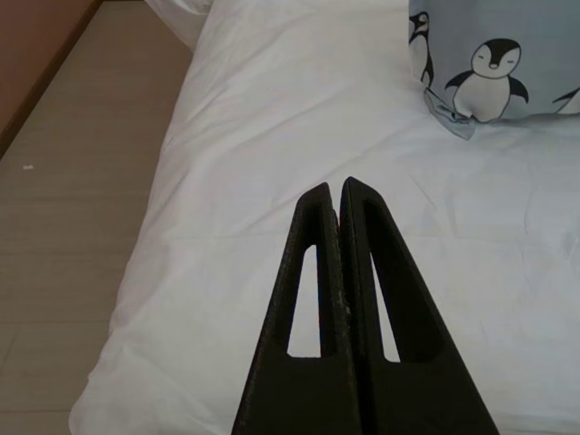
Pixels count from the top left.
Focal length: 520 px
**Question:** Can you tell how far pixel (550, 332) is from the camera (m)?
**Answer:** ~0.397 meters

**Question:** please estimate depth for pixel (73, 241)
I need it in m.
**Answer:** ~1.287 meters

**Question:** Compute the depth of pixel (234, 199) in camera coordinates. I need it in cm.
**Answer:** ~50.8 centimeters

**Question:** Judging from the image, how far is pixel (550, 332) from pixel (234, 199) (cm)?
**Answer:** ~29.7 centimeters

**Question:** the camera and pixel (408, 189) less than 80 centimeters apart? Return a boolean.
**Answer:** true

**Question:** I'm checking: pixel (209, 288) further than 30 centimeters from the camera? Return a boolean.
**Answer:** true

